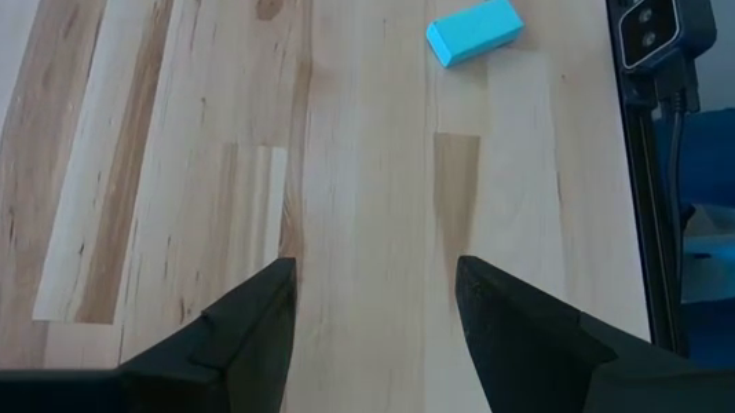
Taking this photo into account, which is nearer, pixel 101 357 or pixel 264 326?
pixel 264 326

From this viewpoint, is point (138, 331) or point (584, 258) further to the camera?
point (584, 258)

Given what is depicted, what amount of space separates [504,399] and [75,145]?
285mm

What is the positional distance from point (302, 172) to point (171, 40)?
12.9 cm

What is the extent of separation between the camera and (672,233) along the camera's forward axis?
0.297 meters

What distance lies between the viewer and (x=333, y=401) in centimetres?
24.7

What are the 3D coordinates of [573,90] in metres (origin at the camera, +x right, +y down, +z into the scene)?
(0.145, -0.082, 0.321)

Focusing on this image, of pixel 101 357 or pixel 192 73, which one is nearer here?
pixel 101 357

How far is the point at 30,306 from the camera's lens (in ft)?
0.780

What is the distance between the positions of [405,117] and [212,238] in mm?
146

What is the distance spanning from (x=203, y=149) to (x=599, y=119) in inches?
10.60

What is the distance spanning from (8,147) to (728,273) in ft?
3.800

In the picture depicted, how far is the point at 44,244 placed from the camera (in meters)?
0.247

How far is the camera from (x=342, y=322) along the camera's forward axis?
0.850 feet

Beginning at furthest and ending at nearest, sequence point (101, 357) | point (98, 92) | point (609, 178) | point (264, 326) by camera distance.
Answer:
point (609, 178) → point (98, 92) → point (101, 357) → point (264, 326)

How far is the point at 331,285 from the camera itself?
26.4cm

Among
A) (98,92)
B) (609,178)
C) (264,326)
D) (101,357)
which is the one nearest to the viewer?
(264,326)

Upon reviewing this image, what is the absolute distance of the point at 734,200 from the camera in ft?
2.452

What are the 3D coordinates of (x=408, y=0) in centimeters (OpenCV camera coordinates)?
(2.9, -15.0, 32.4)

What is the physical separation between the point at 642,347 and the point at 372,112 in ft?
0.815

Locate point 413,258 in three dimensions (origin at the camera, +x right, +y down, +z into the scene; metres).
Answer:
(0.027, 0.031, 0.275)

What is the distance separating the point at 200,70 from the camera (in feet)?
0.946

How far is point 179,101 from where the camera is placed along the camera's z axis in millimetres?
281
